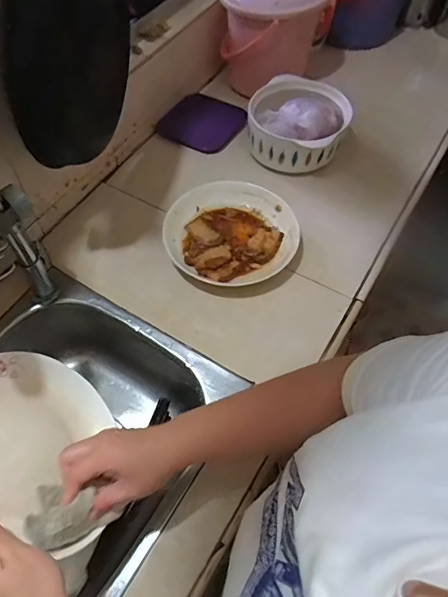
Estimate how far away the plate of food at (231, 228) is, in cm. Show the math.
Edge pixels: (162, 234), (300, 234)
Actual size ≈ 22.2 cm
Size in pixels = 300 - 162 = 138 px
Focal length ≈ 430 px
Distance from the camera = focal length × actual size / size in pixels = 430 × 22.2 / 138 = 69.2 cm
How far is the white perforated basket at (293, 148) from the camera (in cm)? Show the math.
Edge pixels: (247, 119), (352, 119)
Actual size ≈ 19.0 cm
Size in pixels = 352 - 247 = 105 px
Distance from the camera = focal length × actual size / size in pixels = 430 × 19.0 / 105 = 77.8 cm
